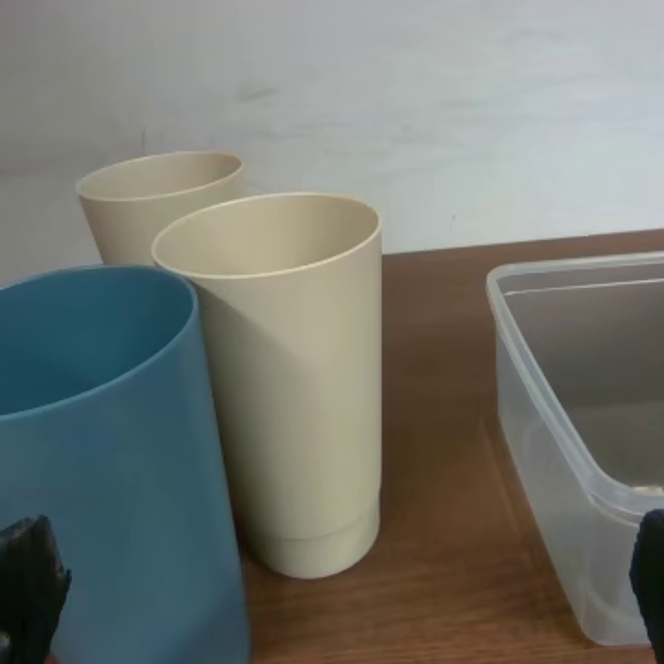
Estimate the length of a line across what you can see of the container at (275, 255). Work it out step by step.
Real size ≈ 18.0 cm
Edge pixels: (267, 196), (267, 565)
Size in pixels = 565 − 196 = 369 px
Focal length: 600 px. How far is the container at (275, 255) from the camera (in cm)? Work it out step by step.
Depth = focal length × real size / size in pixels = 600 × 18.0 / 369 = 29.3 cm
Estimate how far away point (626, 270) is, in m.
0.348
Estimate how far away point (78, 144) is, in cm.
57.4
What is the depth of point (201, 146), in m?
0.584
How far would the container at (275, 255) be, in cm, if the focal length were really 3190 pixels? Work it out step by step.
Depth = focal length × real size / size in pixels = 3190 × 18.0 / 369 = 155.6 cm
